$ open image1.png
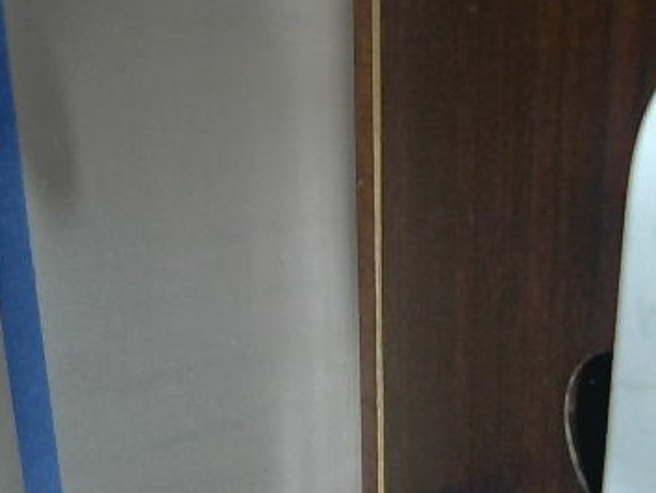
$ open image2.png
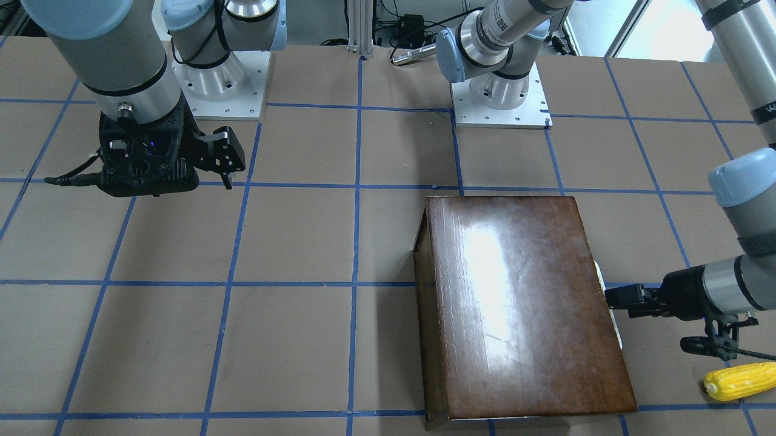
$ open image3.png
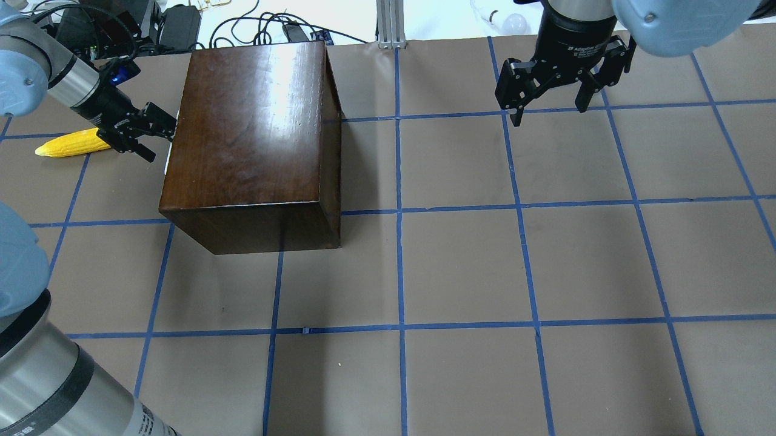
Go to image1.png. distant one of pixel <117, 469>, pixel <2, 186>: pixel <117, 469>
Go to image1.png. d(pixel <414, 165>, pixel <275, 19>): 0.06 meters
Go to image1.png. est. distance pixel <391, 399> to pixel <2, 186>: 0.13 meters
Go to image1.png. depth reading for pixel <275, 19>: 0.23 meters
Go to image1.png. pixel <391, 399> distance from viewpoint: 0.26 meters
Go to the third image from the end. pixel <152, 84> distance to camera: 0.22 meters
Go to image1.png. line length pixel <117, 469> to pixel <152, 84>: 0.11 meters
